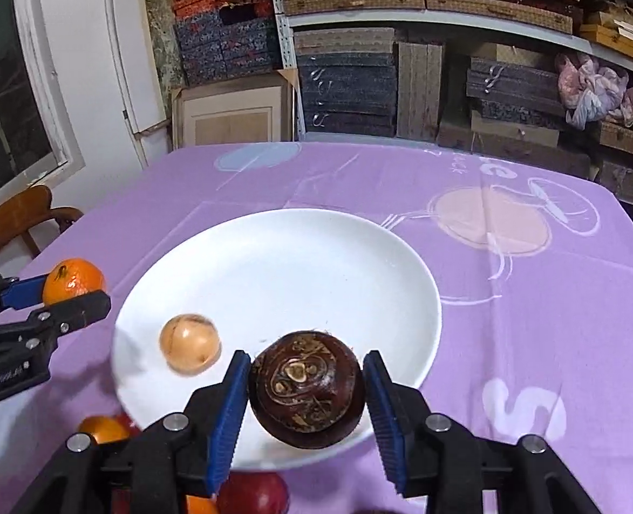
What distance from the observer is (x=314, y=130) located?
1.368 metres

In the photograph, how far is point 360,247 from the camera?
1.013ft

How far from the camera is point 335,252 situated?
1.047 ft

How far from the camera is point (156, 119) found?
1392 millimetres

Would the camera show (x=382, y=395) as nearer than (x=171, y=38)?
Yes

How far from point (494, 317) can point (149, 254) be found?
1.274ft

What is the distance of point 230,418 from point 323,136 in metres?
1.387

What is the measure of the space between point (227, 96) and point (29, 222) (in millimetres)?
938

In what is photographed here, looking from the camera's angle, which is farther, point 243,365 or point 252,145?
point 252,145

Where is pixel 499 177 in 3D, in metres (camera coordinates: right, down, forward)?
(0.292, -0.131, 0.460)

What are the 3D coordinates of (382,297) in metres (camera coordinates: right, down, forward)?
(0.055, 0.034, 0.271)

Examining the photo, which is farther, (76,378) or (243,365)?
(76,378)

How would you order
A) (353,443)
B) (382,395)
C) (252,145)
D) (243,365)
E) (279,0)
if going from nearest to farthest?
(382,395) < (243,365) < (353,443) < (252,145) < (279,0)

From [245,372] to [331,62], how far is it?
1322 mm

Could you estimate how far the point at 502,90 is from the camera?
0.937m

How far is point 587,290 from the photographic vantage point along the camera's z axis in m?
0.259

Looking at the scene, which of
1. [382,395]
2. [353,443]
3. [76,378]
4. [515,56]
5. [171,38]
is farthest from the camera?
[171,38]

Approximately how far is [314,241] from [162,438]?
27.7 cm

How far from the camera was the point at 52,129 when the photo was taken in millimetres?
989

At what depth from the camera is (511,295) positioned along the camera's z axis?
0.270 metres

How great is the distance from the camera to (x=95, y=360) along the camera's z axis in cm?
25.2

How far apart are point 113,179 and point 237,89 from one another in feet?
2.255

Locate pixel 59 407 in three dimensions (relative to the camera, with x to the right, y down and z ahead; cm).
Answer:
(-23.3, 13.3, 20.9)
